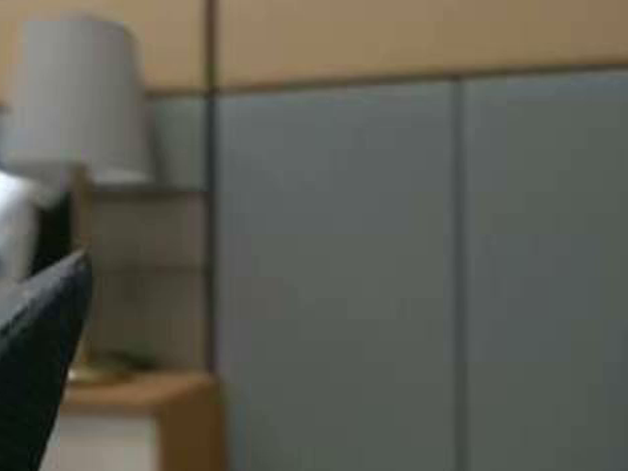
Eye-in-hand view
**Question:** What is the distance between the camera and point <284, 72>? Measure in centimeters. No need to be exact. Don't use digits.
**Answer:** one hundred forty-nine centimetres

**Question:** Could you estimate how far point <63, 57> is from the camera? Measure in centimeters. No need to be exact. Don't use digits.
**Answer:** one hundred thirty-three centimetres

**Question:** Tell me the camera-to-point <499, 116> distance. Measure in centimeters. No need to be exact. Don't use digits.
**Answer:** one hundred thirty-seven centimetres

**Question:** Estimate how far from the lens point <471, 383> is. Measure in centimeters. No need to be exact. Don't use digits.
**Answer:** one hundred forty centimetres

